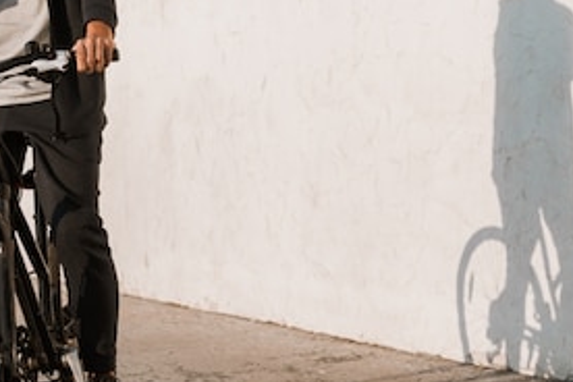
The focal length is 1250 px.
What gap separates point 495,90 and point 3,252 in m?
2.47

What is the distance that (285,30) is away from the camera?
6.44 meters

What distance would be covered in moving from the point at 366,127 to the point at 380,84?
24cm

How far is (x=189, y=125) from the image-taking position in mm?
7346

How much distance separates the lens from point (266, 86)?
21.7ft

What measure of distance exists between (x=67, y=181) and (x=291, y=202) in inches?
106

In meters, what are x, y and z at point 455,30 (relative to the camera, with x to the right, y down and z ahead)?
(0.72, -0.68, 5.28)

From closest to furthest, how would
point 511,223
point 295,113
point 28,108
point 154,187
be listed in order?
point 28,108
point 511,223
point 295,113
point 154,187

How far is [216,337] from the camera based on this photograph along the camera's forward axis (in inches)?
244

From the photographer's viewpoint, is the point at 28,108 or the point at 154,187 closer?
the point at 28,108

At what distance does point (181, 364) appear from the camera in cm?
545

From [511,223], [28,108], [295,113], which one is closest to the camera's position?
[28,108]

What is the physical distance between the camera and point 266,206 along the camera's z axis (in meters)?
6.65

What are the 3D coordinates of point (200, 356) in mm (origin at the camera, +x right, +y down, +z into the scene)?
(-382, 735, 5657)

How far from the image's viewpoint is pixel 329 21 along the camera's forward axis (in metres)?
6.08

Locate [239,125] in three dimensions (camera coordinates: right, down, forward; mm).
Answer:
(-254, -358, 6873)

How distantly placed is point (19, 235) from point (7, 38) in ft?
2.04

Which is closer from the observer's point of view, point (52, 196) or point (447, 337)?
point (52, 196)

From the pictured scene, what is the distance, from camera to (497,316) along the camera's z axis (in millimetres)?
5129

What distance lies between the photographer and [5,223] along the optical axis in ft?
10.6

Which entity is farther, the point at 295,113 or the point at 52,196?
the point at 295,113

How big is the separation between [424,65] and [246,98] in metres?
1.59

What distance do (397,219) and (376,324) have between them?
1.69ft
